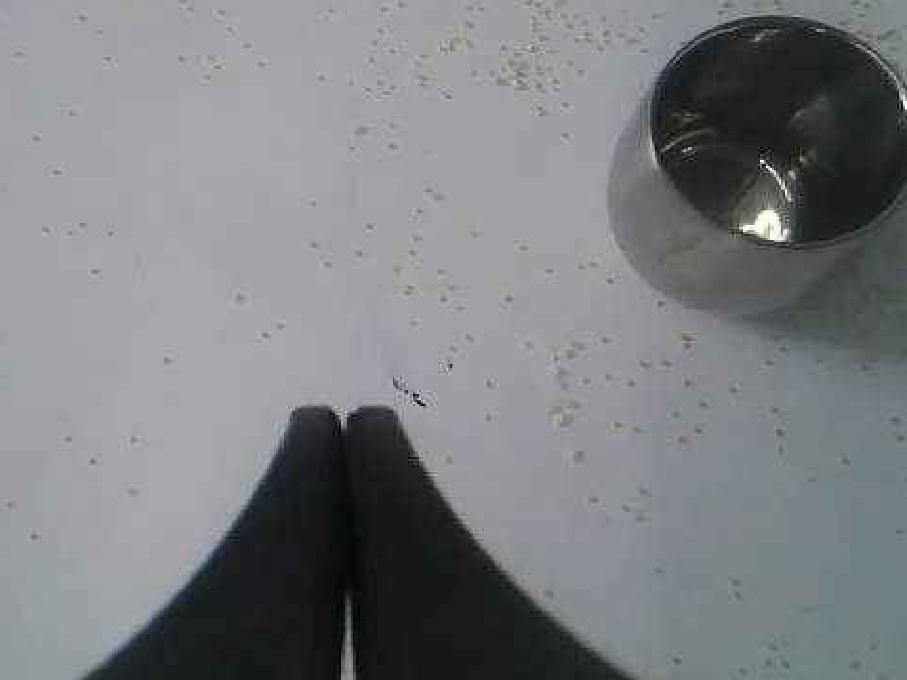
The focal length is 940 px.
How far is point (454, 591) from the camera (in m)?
0.076
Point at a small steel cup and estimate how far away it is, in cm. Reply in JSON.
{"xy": [774, 143], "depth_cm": 30.1}
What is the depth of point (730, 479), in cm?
29.0
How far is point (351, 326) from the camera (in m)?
0.320
